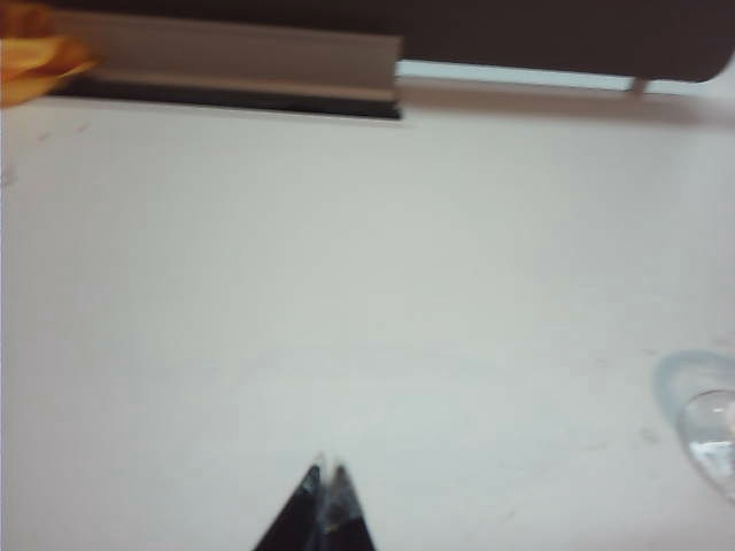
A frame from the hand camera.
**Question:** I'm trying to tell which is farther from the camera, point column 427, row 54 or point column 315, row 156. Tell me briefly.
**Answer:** That would be point column 427, row 54.

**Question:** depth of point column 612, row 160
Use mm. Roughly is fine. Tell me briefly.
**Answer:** It's 501 mm away.

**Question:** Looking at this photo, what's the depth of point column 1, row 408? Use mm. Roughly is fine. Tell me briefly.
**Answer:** Maybe 233 mm.

